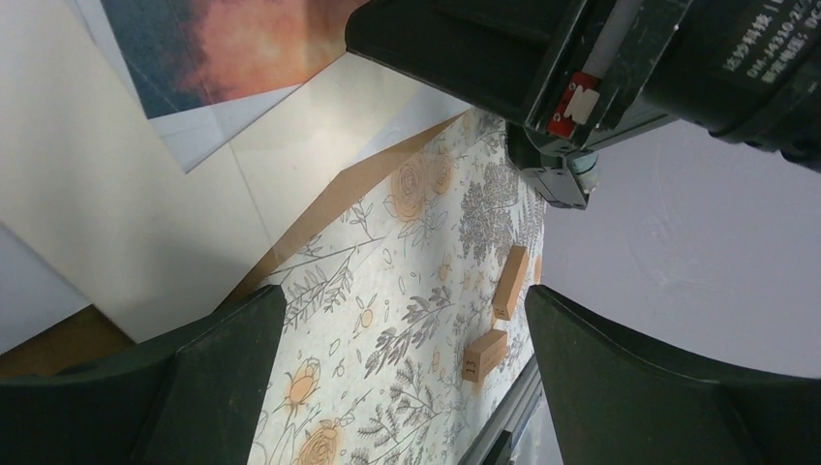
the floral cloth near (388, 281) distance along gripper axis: 1.7 in
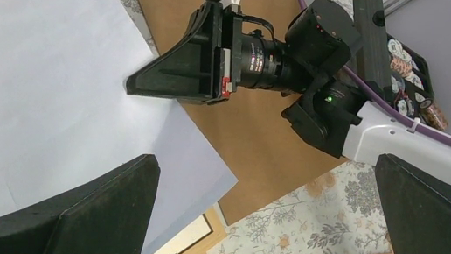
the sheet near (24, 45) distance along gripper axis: 7.5 in
